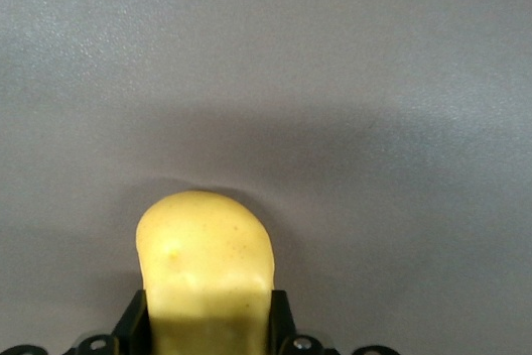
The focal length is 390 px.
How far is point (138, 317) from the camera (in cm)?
13.7
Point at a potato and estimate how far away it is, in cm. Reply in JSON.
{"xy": [205, 249], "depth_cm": 13.7}
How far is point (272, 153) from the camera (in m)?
0.164
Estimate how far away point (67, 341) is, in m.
0.181
